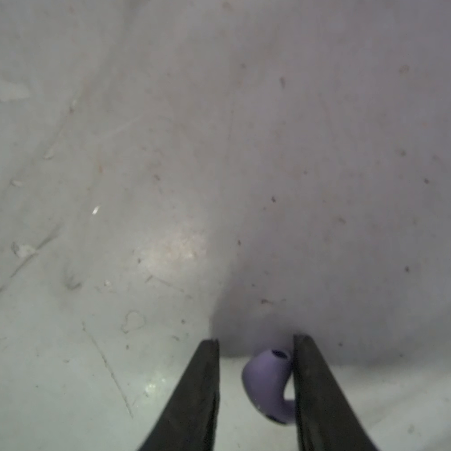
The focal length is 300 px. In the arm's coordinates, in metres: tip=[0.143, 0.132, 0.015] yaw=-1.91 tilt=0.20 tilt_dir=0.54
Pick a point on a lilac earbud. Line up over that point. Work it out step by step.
Lilac earbud: pixel (267, 385)
Where the gripper would land: (249, 352)
Offset right in the picture ≈ 0.006 m
Offset up in the picture ≈ -0.003 m
Picture right, in the arm's axes = (cos(yaw), sin(yaw)) = (cos(-1.91), sin(-1.91)) = (-0.333, -0.943)
Picture up, in the arm's axes = (-sin(yaw), cos(yaw)) = (0.943, -0.333)
Move = offset right × picture right + offset up × picture up = 0.006 × (-0.333, -0.943) + (-0.003) × (0.943, -0.333) = (-0.005, -0.005) m
Goal = tip + move = (0.143, 0.132) + (-0.005, -0.005) = (0.138, 0.127) m
Distance to move = √((-0.005)² + (-0.005)²) = 0.007 m
Lined up before the move (within 0.02 m)? 0.007 < 0.02, so yes
